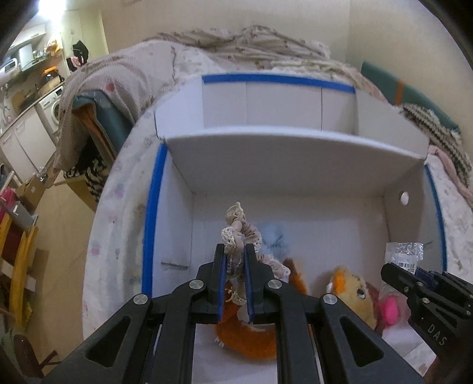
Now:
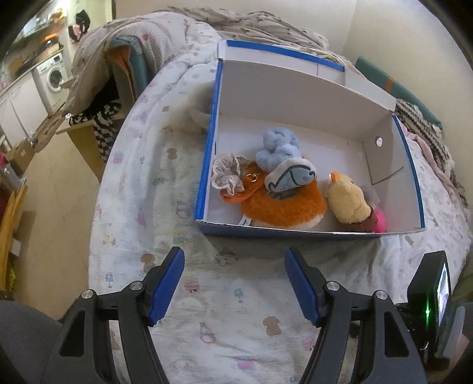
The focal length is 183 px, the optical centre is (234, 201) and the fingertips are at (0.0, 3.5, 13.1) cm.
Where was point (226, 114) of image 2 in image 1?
[201, 192]
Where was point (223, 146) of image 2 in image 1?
[200, 243]
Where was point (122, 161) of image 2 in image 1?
[100, 253]
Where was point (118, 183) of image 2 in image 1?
[97, 280]
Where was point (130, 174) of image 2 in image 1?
[106, 272]
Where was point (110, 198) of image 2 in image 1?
[92, 297]
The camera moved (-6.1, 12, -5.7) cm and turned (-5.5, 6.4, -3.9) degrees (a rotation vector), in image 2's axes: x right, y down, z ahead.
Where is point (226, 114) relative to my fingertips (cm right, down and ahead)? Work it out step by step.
Match in image 1: (201, 192)
Lens distortion: too large to triangulate
Estimated depth ≈ 31.1 cm
Right of the camera ≈ -1.6 cm
Down from the camera ≈ -16.1 cm
From the fingertips = (right, down, depth) - fingertips = (-1.6, -16.1, 31.1) - (0.0, 3.5, 13.1) = (-1.6, -19.6, 18.0) cm
Would closing now pinch that exact spot? no
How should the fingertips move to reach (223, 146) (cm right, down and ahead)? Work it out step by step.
Match in image 1: (200, 243)
Lens distortion: small
With the camera's turn undone = (200, 243) rotated by (5.5, -6.4, 3.9) degrees = (177, 223)
Shift in y = 223 - 146 = 77 px
Pixels from centre = 223 - 201 = 22 px
Depth = (focal length * move down - pixels from centre * move ahead) / shift = (183 * 12 - 22 * (-5.7)) / 77 = (2196 - (-125.4)) / 77 = 2321.4 / 77 = 30.1 cm
Right of the camera ≈ -1.9 cm
Down from the camera ≈ -9.2 cm
From the fingertips = (right, down, depth) - fingertips = (-1.9, -9.2, 30.1) - (0.0, 3.5, 13.1) = (-1.9, -12.7, 17.0) cm
Would closing now pinch that exact spot? no
